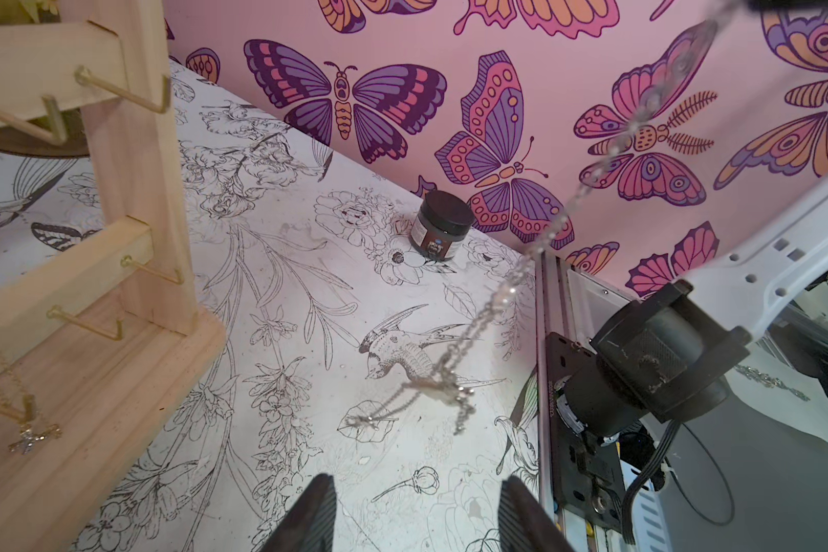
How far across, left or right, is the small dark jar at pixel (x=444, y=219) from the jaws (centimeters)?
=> Something like 3.0 centimeters right.
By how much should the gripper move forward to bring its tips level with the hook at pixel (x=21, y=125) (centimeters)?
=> About 6.6 centimeters, forward only.
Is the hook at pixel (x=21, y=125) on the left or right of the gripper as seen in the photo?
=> Pretty sure it's left.
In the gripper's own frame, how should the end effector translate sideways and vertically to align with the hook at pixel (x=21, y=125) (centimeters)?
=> It's 13.4 centimeters left and 8.5 centimeters up in the gripper's frame.
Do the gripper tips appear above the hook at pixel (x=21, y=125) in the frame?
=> No.
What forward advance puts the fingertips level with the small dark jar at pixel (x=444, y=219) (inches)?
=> 13.9 inches forward.
